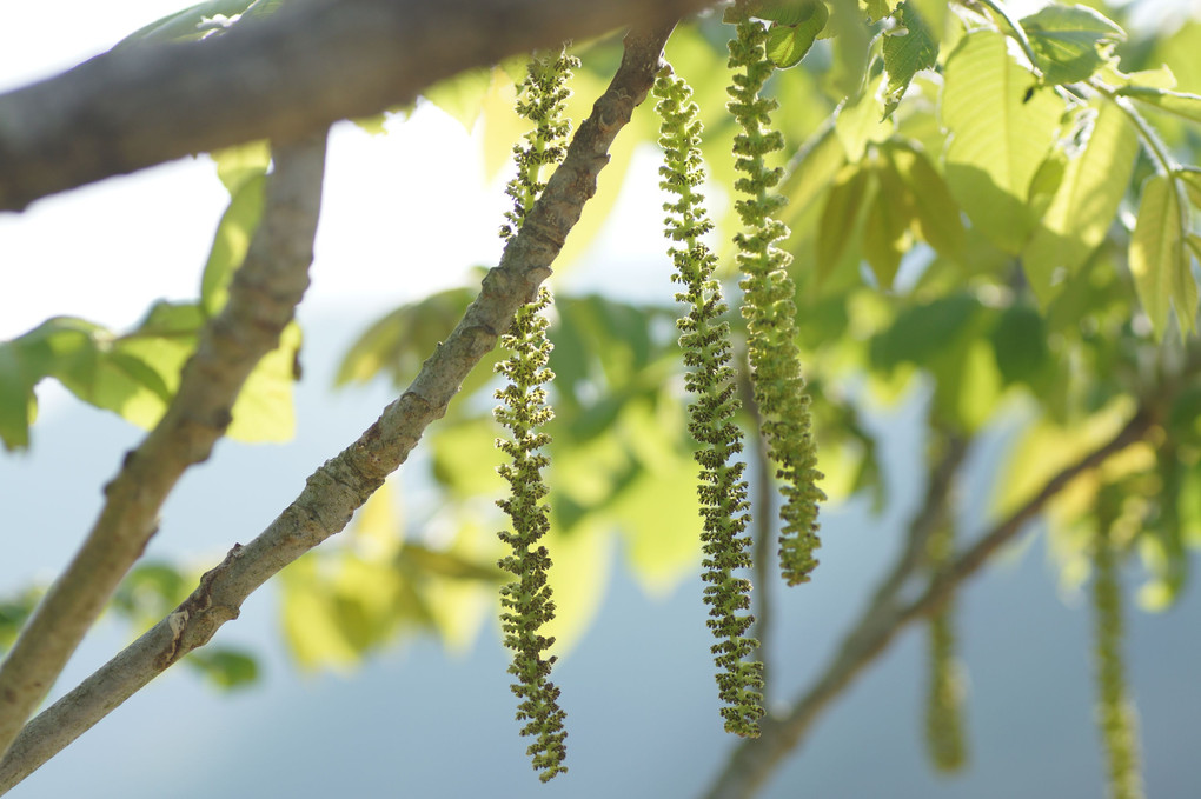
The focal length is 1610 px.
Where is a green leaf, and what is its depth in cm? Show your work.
Pixel: (995, 137)
Edge pixels: (987, 32), (1004, 250)
Span in the image = √((1004 − 987)² + (250 − 32)²) = 219 px
Physical span ≈ 7.6 cm
Distance from the camera = focal length × physical span ÷ span in the image = 1610 × 7.6 ÷ 219 = 55.9 cm
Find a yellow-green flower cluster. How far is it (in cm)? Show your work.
Pixel: (531, 434)
Edge pixels: (537, 62), (543, 777)
Span in the image = √((543 − 537)² + (777 − 62)²) = 715 px
Physical span ≈ 20.3 cm
Distance from the camera = focal length × physical span ÷ span in the image = 1610 × 20.3 ÷ 715 = 45.7 cm
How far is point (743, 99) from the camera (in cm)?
47.5
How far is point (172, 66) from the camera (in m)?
0.33
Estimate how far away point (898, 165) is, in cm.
63.4
